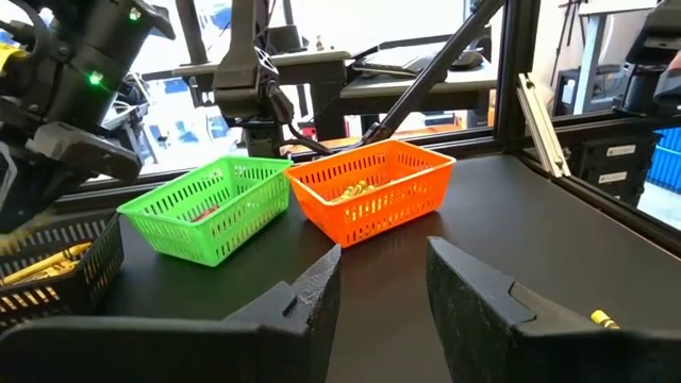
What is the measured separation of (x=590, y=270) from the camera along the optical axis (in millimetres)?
269

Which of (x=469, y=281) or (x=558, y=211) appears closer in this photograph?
(x=469, y=281)

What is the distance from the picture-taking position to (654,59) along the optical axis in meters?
0.496

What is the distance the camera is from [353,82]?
819mm

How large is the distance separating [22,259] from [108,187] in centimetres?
21.3

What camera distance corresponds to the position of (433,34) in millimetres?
2344

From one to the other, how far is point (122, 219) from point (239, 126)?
0.620 ft

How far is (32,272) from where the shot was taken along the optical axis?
1.033 ft

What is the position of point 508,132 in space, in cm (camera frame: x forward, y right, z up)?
(49.8, 23.9, 9.0)

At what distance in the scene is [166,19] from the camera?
268 mm

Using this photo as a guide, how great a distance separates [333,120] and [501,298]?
770 mm

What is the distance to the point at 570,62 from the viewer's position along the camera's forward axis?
2.934m

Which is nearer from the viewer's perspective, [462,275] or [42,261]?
[462,275]

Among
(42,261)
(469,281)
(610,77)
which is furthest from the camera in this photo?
(610,77)

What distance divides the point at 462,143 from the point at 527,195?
150mm

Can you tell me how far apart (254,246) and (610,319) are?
0.295 meters

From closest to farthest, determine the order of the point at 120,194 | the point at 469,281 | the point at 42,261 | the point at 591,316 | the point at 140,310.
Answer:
the point at 469,281 → the point at 591,316 → the point at 140,310 → the point at 42,261 → the point at 120,194

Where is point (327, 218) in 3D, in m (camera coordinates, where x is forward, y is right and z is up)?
(0.314, -0.015, -0.022)

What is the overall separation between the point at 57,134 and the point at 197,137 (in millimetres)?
2699

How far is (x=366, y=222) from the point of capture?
321 millimetres

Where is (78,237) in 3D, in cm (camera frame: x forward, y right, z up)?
(33.9, -26.4, -4.3)

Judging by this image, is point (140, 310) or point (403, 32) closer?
point (140, 310)

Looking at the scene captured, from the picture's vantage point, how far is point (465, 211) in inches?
14.50
